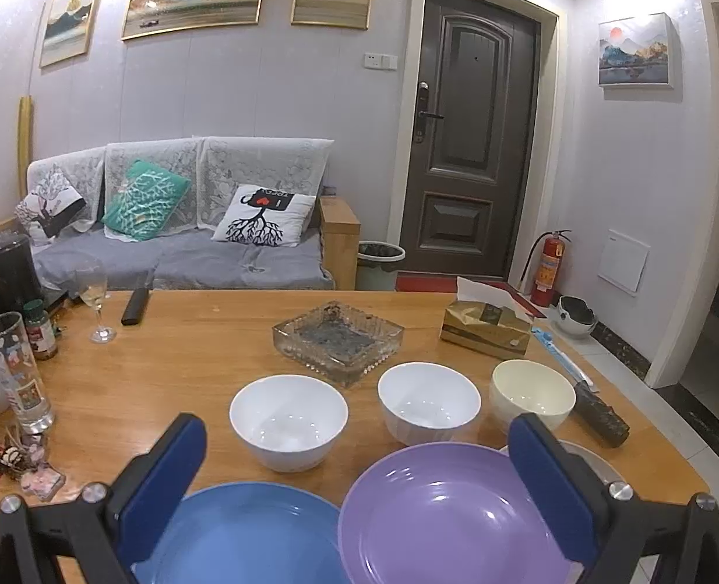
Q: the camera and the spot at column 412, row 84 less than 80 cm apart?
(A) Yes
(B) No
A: (B)
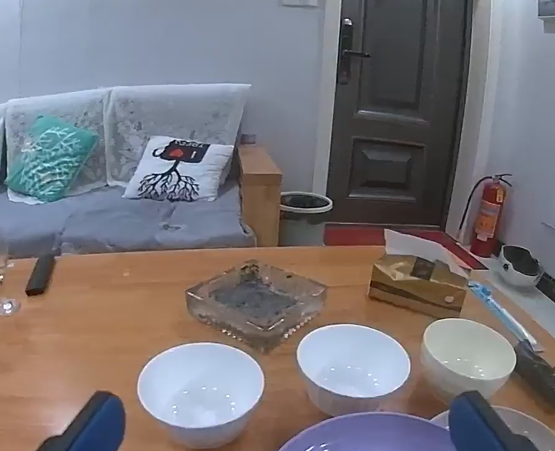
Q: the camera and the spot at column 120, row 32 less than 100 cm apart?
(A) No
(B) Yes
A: (A)
